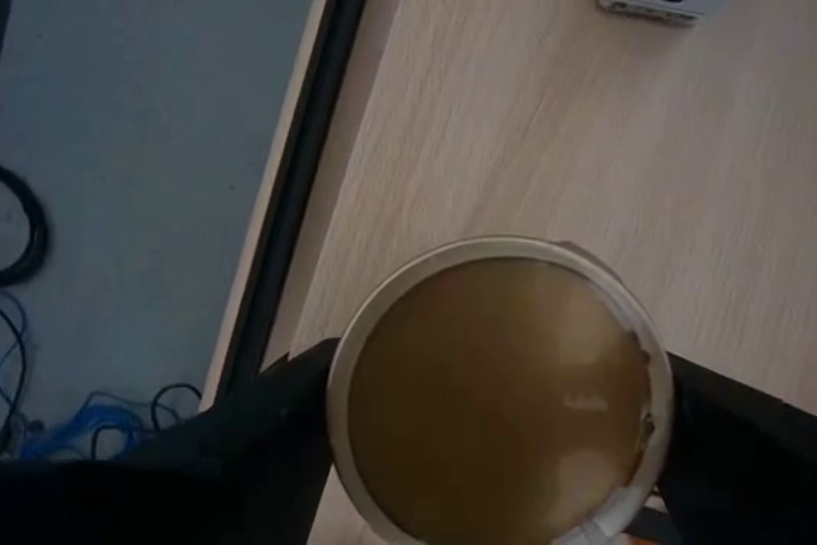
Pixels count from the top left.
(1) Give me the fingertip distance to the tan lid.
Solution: Roughly 2.4 centimeters
